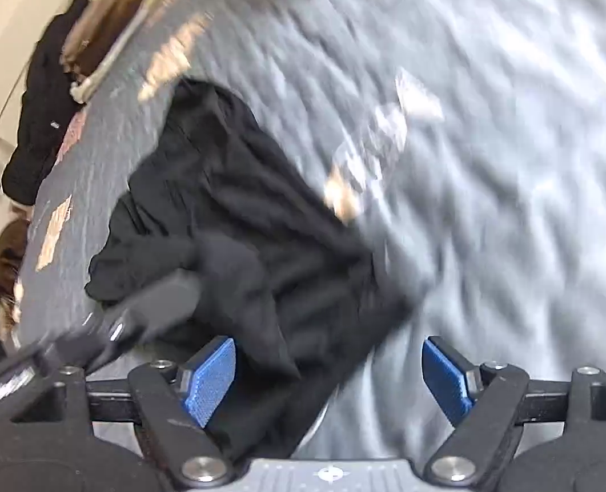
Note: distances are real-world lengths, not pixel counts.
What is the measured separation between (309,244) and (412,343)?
118mm

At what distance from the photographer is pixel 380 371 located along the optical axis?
0.764 feet

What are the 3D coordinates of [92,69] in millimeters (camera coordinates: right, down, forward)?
(-732, -601, 1249)

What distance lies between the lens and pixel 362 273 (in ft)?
0.877

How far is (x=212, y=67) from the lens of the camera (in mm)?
590

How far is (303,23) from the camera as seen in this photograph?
0.448 meters

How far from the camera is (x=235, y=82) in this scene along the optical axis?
0.511 meters

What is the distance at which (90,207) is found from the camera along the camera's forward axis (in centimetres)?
77.9

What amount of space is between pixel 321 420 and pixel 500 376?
182 millimetres

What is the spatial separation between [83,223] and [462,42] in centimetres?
75.2

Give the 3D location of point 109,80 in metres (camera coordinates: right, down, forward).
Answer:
(-0.619, -0.521, 1.180)

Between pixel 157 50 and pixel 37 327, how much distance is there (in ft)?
2.294

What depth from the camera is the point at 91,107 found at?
1.212 m

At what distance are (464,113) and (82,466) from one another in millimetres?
273

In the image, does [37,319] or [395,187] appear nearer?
[395,187]

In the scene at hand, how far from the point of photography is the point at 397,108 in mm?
301

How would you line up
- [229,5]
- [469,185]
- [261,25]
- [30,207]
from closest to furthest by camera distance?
[469,185] → [261,25] → [229,5] → [30,207]

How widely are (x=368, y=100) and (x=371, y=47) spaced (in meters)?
0.064

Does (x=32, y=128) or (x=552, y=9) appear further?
(x=32, y=128)

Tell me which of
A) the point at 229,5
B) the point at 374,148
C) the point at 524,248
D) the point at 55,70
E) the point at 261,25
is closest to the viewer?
the point at 524,248

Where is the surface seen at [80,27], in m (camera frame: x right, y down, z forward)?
(-0.769, -0.735, 1.165)

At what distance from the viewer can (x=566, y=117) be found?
0.201 meters
